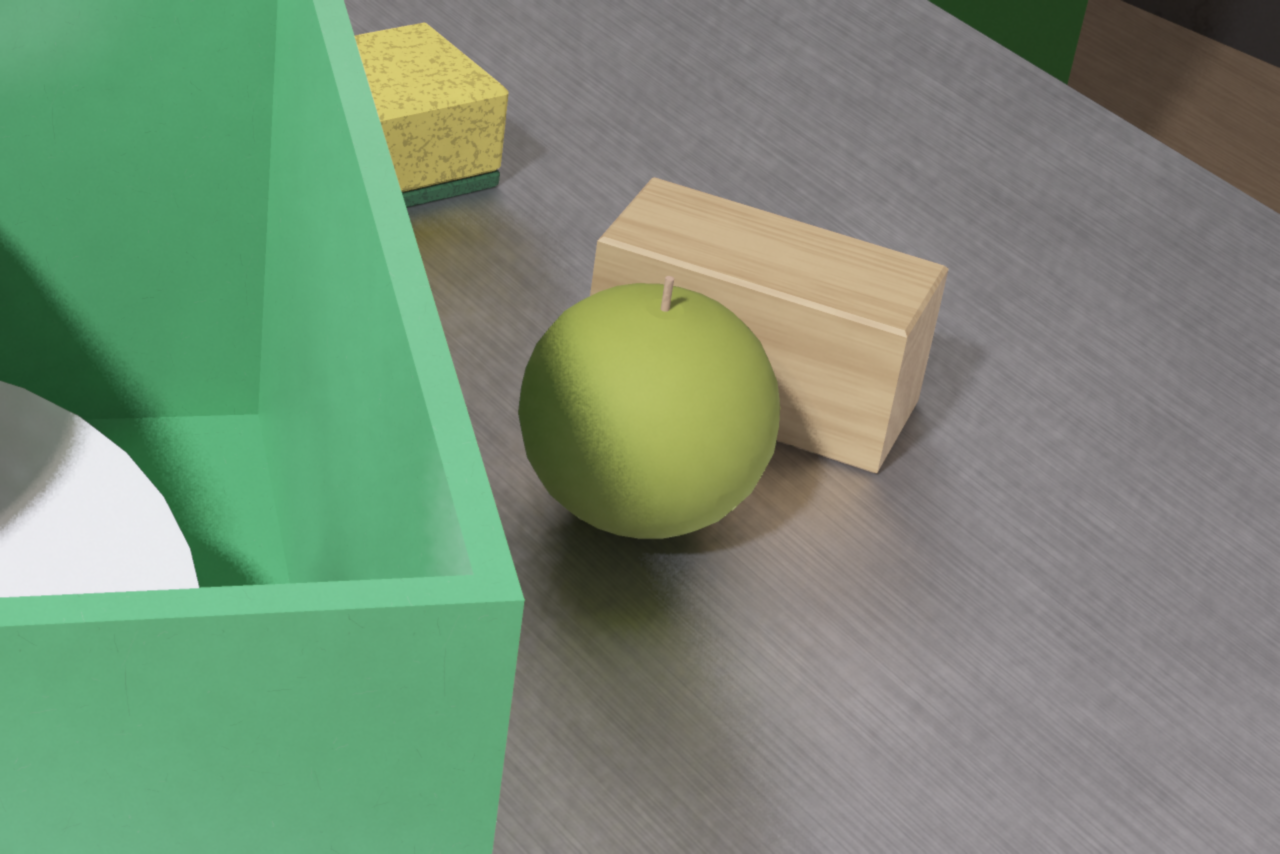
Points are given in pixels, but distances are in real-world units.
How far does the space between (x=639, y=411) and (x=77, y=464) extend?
155 millimetres

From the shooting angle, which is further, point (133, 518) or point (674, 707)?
point (674, 707)

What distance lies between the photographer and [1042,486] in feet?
2.54

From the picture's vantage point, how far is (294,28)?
63.9cm

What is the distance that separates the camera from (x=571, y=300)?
2.717 ft

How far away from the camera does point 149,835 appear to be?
0.44m

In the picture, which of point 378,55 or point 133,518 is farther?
point 378,55

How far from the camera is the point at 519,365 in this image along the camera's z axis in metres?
0.79

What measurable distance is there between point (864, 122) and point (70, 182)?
36.8 centimetres

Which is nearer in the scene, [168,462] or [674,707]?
[674,707]

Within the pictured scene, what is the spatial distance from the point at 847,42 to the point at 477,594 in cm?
62.9

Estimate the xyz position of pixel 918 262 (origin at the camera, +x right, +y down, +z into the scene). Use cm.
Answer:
(8.6, -5.1, 77.3)

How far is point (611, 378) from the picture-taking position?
685 millimetres

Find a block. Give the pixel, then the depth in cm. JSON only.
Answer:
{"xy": [800, 306], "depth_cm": 74.6}

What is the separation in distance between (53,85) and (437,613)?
0.991ft

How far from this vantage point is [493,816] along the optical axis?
0.46 meters

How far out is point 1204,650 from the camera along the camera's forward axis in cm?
71.7

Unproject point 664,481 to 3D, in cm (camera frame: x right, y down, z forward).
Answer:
(0.7, 1.5, 68.8)
